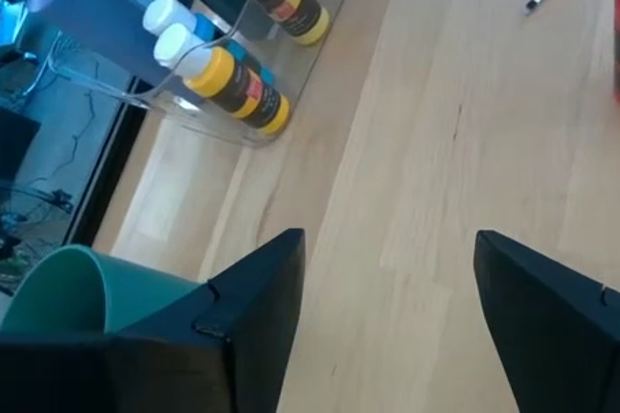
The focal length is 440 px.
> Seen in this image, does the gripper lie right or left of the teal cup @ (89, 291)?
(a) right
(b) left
a
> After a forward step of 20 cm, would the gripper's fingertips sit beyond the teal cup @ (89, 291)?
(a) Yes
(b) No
a
